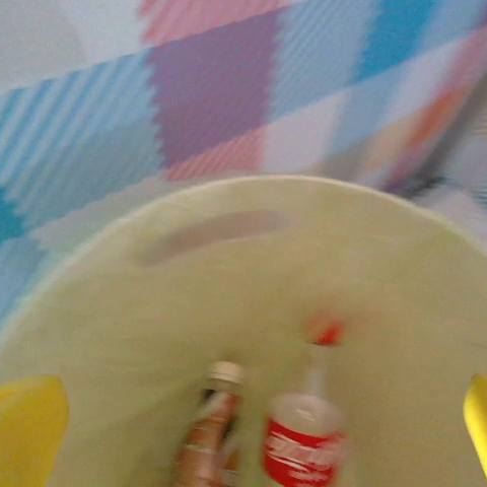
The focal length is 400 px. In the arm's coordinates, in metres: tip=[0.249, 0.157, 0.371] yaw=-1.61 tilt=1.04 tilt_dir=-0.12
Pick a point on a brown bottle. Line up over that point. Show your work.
Brown bottle: pixel (209, 431)
Spot straight below the gripper: (216, 472)
Gap right in the picture ≈ -0.007 m
Gap up in the picture ≈ 0.032 m
Picture right, in the arm's axes = (cos(yaw), sin(yaw)) = (cos(-1.61), sin(-1.61)) = (-0.039, -0.999)
Picture up, in the arm's axes = (-sin(yaw), cos(yaw)) = (0.999, -0.039)
Move = gap right · picture right + gap up · picture up = -0.007 · (-0.039, -0.999) + 0.032 · (0.999, -0.039) = (0.032, 0.006) m
Goal = tip + move = (0.249, 0.157) + (0.032, 0.006) = (0.281, 0.163) m
Distance to move = √(0.032² + 0.006²) = 0.033 m
Lined up before the move (within 0.02 m)? 0.033 ≥ 0.02, so no
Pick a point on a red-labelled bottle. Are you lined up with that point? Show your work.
Red-labelled bottle: pixel (303, 444)
Spot straight below the gripper: (216, 472)
Gap right in the picture ≈ 0.061 m
Gap up in the picture ≈ 0.013 m
Picture right, in the arm's axes = (cos(yaw), sin(yaw)) = (cos(-1.61), sin(-1.61)) = (-0.039, -0.999)
Picture up, in the arm's axes = (-sin(yaw), cos(yaw)) = (0.999, -0.039)
Move = gap right · picture right + gap up · picture up = 0.061 · (-0.039, -0.999) + 0.013 · (0.999, -0.039) = (0.011, -0.061) m
Goal = tip + move = (0.249, 0.157) + (0.011, -0.061) = (0.260, 0.096) m
Distance to move = √(0.011² + (-0.061)²) = 0.062 m
Lined up (within 0.02 m)? 0.062 ≥ 0.02, so no
